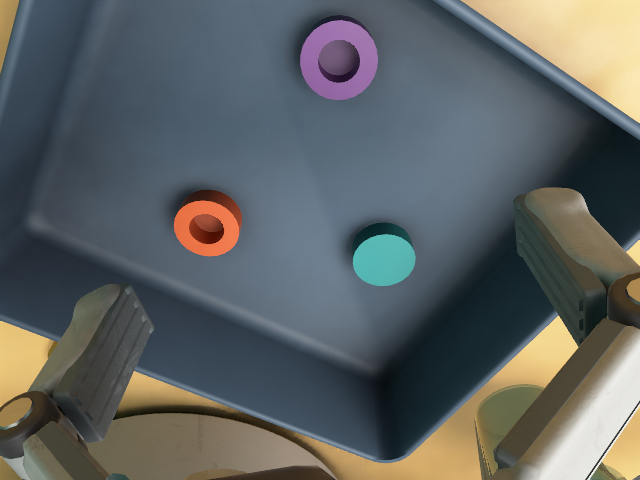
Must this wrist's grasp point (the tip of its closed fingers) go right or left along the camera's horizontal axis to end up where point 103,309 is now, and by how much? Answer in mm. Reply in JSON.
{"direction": "left", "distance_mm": 50}

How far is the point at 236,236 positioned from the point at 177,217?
0.067ft

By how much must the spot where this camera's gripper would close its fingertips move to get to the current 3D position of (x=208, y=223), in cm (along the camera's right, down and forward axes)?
(-3.9, -1.2, 5.9)

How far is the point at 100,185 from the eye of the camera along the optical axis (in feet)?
0.60

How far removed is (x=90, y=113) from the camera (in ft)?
0.55

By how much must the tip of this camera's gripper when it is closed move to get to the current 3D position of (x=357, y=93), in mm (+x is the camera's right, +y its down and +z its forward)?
(11, -49, 26)

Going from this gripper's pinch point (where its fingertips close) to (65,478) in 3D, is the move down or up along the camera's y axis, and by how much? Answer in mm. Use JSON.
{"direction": "down", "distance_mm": 32}

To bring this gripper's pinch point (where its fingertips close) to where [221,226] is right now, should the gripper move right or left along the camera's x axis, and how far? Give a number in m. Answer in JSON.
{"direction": "left", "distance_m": 0.035}

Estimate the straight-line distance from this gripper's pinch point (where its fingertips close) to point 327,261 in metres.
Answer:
0.07

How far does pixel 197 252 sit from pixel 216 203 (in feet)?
0.07

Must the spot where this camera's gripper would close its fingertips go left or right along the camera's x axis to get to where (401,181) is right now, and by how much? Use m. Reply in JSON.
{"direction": "right", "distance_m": 0.028}

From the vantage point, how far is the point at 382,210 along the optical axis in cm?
18.7

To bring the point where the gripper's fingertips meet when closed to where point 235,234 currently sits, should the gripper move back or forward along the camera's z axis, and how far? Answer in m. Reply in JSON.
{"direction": "forward", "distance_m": 0.052}

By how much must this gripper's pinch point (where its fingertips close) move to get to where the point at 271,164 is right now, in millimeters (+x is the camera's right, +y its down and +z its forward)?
(-16, -31, 48)

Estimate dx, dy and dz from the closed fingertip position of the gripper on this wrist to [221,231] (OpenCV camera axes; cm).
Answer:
(-3.5, -0.9, 5.9)

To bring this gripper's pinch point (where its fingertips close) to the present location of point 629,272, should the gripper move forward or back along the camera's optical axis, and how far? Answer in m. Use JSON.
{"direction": "back", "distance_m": 0.040}

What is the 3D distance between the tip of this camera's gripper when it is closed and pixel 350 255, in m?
0.07

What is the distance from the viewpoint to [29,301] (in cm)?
16.7

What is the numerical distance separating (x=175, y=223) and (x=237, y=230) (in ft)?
0.07

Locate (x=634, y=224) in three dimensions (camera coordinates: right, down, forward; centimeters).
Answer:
(8.5, -0.4, 14.4)
